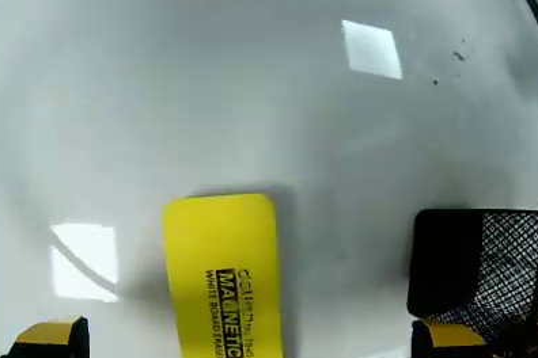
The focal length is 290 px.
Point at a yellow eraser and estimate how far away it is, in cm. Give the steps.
Position in the image: (220, 237)
Opposite edges: (174, 306), (279, 298)
Size in the image = √((279 − 174)² + (306 − 298)²) = 105 px
Physical size ≈ 4.7 cm
Depth = focal length × physical size ÷ size in the image = 290 × 4.7 ÷ 105 = 13.0 cm
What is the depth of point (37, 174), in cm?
13.3
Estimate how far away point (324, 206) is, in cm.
15.5
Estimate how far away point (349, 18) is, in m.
0.16
